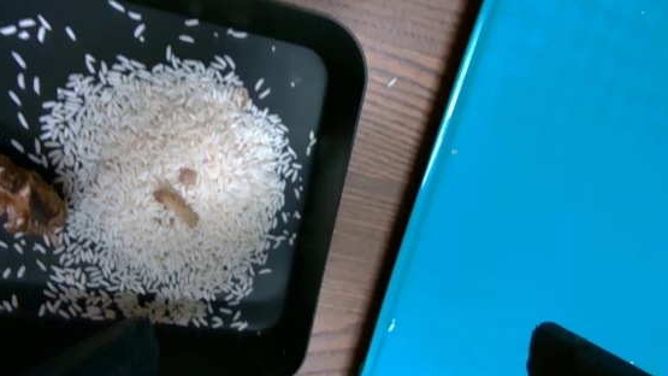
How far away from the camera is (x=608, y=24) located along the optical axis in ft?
0.78

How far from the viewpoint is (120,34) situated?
0.19 m

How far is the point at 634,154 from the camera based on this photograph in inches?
10.31

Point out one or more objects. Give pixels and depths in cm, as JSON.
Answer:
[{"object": "black tray", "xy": [320, 101], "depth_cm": 21.1}]

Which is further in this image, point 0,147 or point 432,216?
point 432,216

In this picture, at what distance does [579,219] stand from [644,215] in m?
0.06

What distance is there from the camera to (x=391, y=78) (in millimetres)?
219

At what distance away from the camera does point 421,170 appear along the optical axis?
0.24 m

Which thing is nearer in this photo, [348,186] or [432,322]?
[348,186]

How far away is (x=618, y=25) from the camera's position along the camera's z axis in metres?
0.24

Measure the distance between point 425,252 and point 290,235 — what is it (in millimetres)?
87

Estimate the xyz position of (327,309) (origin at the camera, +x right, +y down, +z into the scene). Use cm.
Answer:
(-0.4, 7.7, 24.7)

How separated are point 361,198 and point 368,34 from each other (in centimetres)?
9.1

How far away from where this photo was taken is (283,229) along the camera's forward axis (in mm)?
223

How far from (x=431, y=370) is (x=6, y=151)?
0.921 ft

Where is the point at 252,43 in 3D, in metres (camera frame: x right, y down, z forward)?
(-0.041, -0.072, 0.198)

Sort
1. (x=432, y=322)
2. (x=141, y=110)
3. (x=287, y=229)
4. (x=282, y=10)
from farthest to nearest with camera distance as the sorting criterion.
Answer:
(x=432, y=322) > (x=287, y=229) > (x=141, y=110) > (x=282, y=10)

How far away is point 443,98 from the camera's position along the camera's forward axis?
0.23 m
